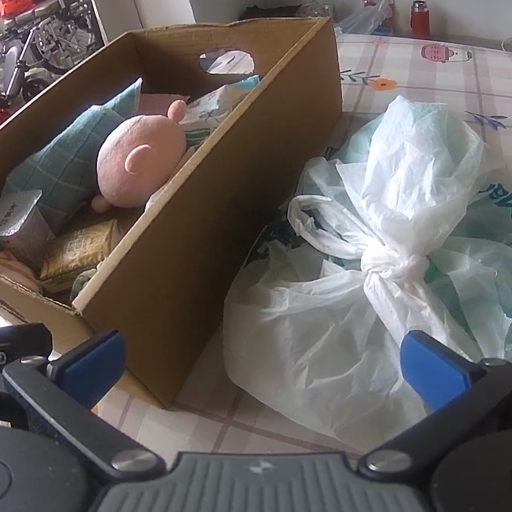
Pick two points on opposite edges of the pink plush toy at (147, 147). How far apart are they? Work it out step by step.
Actual span ≈ 11.2 cm
Endpoints: (100, 195), (180, 115)
Apparent span = √((180 - 100)² + (195 - 115)²) = 113 px
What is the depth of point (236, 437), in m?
0.254
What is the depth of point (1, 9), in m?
1.645
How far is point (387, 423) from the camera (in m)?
0.204
